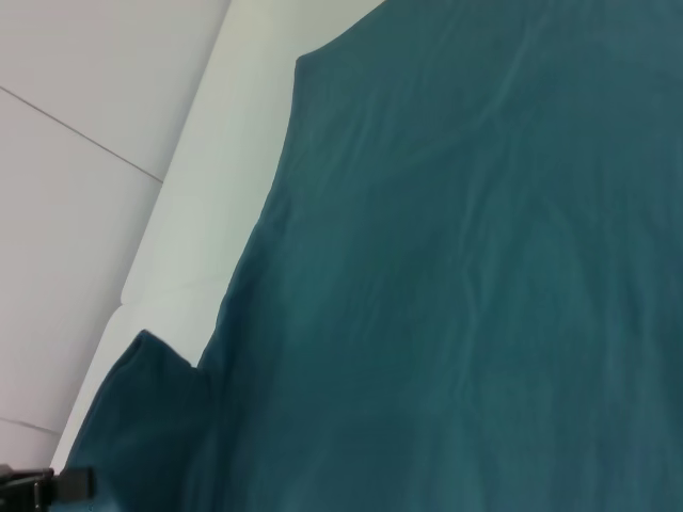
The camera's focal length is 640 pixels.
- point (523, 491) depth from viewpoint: 32.6 centimetres
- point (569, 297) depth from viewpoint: 35.7 centimetres
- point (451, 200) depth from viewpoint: 46.5 centimetres
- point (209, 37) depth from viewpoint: 106.6 centimetres
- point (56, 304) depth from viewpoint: 85.9 centimetres
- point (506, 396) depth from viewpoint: 35.8 centimetres
